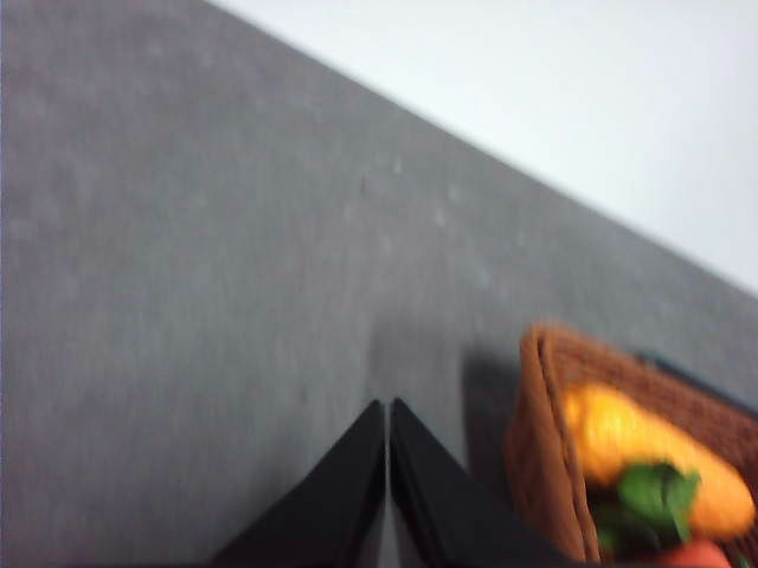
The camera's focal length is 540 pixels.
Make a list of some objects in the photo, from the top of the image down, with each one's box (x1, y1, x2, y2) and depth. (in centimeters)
1. brown basket: [505, 324, 758, 566]; 21.5 cm
2. orange vegetable: [563, 382, 756, 540]; 26.6 cm

